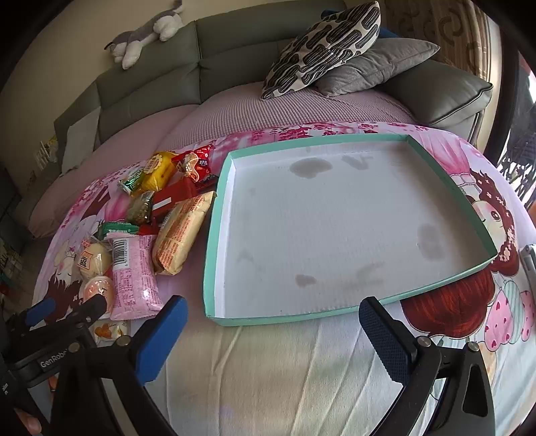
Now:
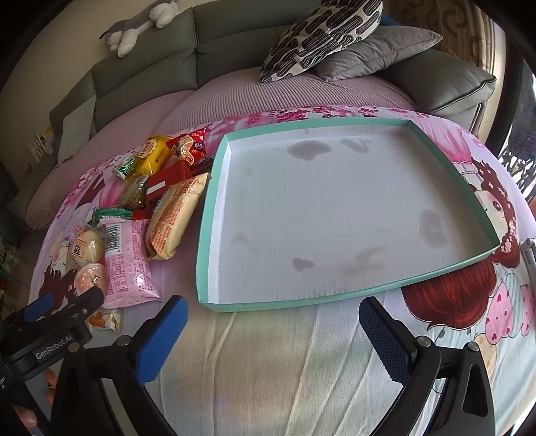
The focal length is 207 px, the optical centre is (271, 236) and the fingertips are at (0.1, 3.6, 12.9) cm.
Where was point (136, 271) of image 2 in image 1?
[143, 285]
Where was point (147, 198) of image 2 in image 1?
[153, 213]
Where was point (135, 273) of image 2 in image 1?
[143, 287]
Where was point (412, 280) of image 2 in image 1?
[411, 293]
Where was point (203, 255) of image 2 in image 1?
[209, 271]
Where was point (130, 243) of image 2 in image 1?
[137, 258]
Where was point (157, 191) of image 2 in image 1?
[163, 207]
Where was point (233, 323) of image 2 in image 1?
[239, 336]
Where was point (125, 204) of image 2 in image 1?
[131, 218]
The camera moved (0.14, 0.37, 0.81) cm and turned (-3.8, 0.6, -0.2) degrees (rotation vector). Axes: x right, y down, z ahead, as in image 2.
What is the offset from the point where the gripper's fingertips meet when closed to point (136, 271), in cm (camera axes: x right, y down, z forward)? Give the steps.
Same point in image 1: (143, 285)
Lens distortion: too large to triangulate
Estimated depth ≈ 16.4 cm
Right of the camera ≈ -12.9 cm
Down from the camera ≈ 3.3 cm
Offset = (right, down, depth) - fingertips = (-12.9, 3.3, 16.4) - (0.1, 3.6, 12.9) = (-13.0, -0.3, 3.5) cm
If I closed now, would that point be between the fingertips? no
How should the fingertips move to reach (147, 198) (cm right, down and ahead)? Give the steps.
Same point in image 1: (153, 213)
Lens distortion: too large to triangulate
Estimated depth ≈ 23.2 cm
Right of the camera ≈ -16.2 cm
Down from the camera ≈ -5.0 cm
Offset = (right, down, depth) - fingertips = (-16.2, -5.0, 23.2) - (0.1, 3.6, 12.9) = (-16.3, -8.6, 10.3) cm
If I closed now, would that point be between the fingertips? no
